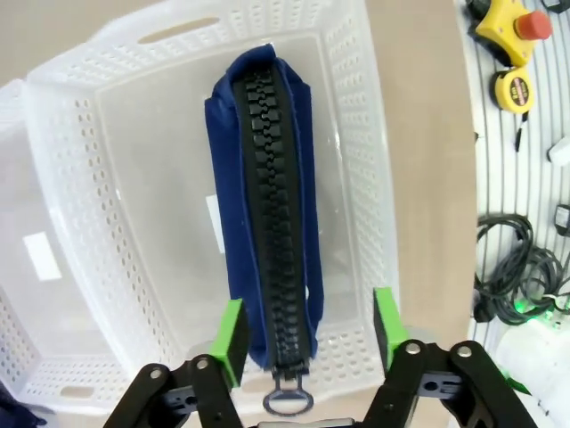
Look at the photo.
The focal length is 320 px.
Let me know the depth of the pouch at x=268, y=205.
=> 0.159m
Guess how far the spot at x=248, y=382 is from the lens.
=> 0.257m
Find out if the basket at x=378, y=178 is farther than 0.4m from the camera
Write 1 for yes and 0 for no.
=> 0
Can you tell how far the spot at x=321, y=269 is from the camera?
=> 0.277m
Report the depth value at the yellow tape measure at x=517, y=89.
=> 0.323m
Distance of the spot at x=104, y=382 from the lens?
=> 0.266m
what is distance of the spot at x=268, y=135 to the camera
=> 0.153m
